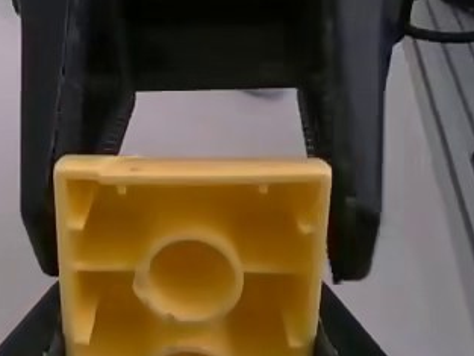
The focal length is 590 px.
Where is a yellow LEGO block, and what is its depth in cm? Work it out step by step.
Position in the image: (187, 332)
Endpoints: (61, 305), (318, 305)
Span in the image = 318 − 61 = 257 px
True span ≈ 3.2 cm
Distance from the camera = focal length × true span ÷ span in the image = 590 × 3.2 ÷ 257 = 7.3 cm
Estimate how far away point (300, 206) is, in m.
0.070
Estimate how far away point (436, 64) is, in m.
0.634
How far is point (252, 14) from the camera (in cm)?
14.1
